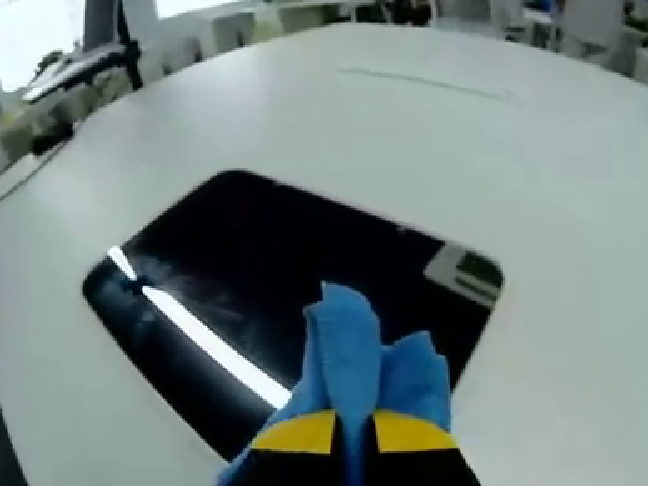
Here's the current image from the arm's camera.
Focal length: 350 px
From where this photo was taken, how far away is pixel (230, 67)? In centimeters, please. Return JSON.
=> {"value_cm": 65.3}
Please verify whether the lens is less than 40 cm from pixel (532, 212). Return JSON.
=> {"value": true}
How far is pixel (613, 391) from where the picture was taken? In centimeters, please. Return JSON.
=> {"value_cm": 11.3}
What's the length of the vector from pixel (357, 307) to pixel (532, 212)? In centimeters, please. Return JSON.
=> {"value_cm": 16.6}
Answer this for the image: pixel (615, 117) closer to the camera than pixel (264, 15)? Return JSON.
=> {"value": true}
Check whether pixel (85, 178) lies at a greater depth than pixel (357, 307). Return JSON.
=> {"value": true}
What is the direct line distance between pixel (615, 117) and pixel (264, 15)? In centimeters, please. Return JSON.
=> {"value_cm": 404.8}
